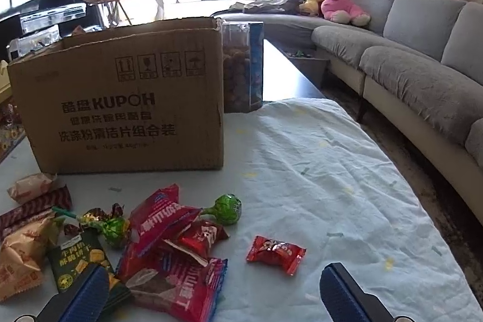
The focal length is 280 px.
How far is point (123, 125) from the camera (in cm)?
26.7
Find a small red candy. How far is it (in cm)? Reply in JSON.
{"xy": [277, 252], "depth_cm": 19.4}
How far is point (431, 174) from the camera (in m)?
0.905
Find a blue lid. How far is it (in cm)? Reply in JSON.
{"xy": [243, 67], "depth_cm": 38.1}
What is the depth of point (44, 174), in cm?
26.6
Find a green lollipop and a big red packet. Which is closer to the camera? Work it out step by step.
Green lollipop: at (227, 209), depth ~ 22.8 cm
Big red packet: at (179, 284), depth ~ 17.7 cm
Comparison: 17.7 < 22.8
Answer: big red packet
